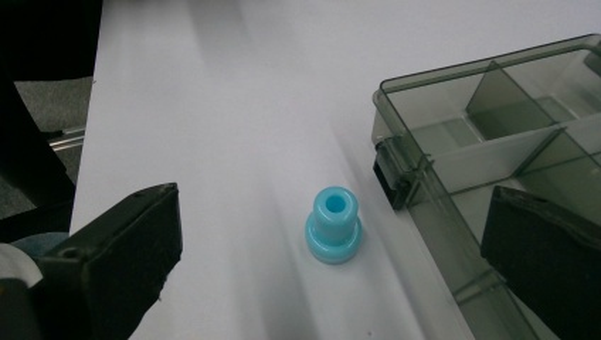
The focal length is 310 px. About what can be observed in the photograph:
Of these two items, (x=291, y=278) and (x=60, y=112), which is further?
(x=60, y=112)

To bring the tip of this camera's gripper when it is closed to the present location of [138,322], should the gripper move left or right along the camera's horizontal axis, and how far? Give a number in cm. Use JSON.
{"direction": "left", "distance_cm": 4.5}

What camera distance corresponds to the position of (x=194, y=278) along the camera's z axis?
146 mm

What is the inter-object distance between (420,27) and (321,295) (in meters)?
0.224

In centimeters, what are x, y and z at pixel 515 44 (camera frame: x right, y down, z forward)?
(16.4, -9.5, 23.3)

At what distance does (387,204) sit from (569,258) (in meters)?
0.101

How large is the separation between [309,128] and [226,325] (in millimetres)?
119

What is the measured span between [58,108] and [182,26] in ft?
4.142

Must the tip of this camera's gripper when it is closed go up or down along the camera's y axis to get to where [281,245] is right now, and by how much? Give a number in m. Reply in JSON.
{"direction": "down", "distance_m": 0.031}

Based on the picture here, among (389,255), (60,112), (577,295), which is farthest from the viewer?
(60,112)

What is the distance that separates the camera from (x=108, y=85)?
0.741 feet

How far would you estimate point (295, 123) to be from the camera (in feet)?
0.650

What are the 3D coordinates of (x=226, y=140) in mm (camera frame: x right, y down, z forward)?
(-46, -18, 193)

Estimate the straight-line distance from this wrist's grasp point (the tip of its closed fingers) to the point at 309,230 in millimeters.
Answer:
36

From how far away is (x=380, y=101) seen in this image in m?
0.152

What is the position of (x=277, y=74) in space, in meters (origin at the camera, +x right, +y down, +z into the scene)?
(-0.017, -0.070, 0.226)

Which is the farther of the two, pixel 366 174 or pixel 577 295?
pixel 366 174

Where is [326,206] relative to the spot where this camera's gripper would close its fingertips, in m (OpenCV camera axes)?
(0.002, 0.008, 0.013)

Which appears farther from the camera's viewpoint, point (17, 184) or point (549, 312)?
point (17, 184)

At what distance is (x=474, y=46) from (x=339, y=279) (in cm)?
20.6

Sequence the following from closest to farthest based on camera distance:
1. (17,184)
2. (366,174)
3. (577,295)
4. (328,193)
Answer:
(577,295) → (328,193) → (366,174) → (17,184)

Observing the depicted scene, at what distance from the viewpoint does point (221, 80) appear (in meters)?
0.225

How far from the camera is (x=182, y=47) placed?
25.0cm

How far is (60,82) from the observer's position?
4.217 feet

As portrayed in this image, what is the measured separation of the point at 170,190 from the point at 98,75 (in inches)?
8.14

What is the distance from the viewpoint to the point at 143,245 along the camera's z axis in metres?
0.068

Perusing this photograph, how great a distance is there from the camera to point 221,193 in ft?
0.564
